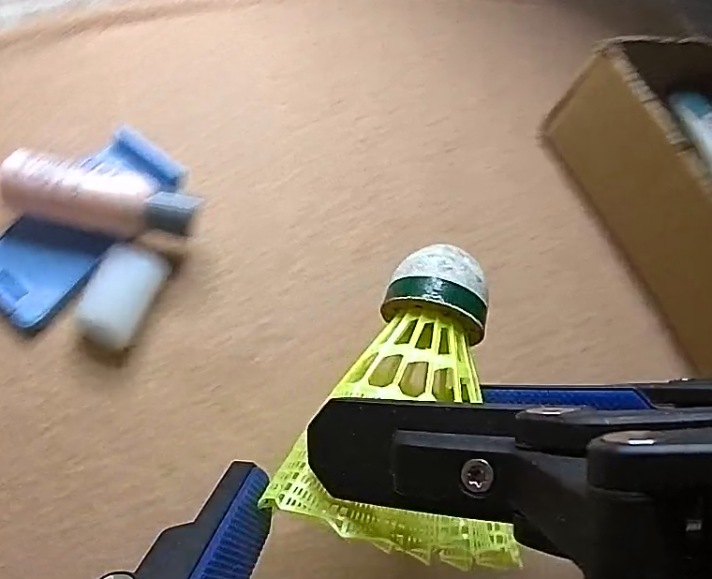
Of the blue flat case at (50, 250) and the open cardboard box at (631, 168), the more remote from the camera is the open cardboard box.
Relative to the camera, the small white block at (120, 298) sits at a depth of 7 inches.
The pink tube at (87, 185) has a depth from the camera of 7 inches.
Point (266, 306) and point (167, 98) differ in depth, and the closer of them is point (266, 306).
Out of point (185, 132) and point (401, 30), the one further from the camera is point (401, 30).
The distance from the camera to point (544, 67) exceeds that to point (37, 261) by 6 inches.
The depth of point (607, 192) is 10 inches.
